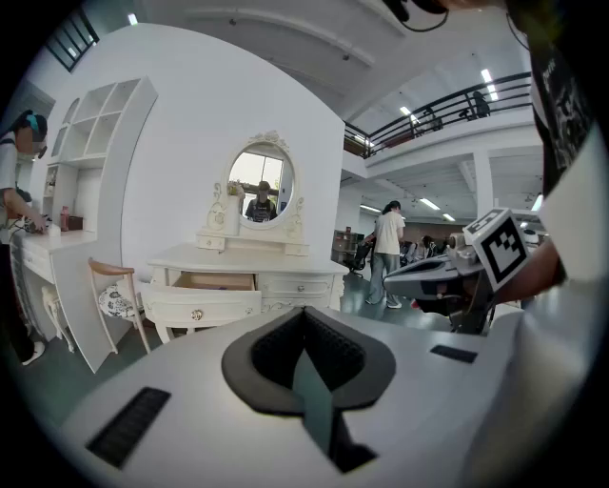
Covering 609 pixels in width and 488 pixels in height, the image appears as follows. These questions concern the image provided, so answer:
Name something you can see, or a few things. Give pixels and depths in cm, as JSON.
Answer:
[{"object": "open drawer", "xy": [206, 294], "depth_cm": 37.1}]

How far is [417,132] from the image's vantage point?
78.78 inches

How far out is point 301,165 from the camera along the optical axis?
100.9cm

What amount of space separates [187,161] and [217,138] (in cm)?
25.5

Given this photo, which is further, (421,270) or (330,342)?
(421,270)

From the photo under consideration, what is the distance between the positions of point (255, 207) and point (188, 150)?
633 millimetres

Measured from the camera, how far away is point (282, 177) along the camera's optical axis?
3.316 ft

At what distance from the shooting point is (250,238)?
2.818 ft

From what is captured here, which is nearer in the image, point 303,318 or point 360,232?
point 303,318

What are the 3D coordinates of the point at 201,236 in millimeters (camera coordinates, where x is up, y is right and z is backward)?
(23, -589, -725)

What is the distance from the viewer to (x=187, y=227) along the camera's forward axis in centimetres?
80.2

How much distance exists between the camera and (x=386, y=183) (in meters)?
3.570

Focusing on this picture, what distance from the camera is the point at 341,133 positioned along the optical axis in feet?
3.773

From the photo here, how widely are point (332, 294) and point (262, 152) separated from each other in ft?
3.461

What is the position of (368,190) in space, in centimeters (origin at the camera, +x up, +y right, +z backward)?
(163.3, 209.5, -423.4)

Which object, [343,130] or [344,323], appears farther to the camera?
[343,130]

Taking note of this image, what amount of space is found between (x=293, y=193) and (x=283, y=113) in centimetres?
65.9

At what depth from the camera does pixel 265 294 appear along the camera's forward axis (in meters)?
0.635
